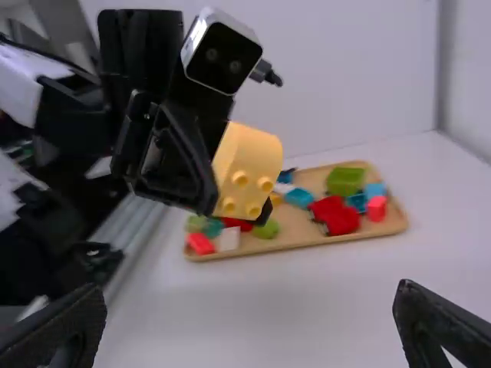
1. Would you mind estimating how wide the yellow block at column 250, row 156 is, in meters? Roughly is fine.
0.03 m
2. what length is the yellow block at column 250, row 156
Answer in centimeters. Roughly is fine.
5 cm
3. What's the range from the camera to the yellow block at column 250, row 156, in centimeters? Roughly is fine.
16 cm
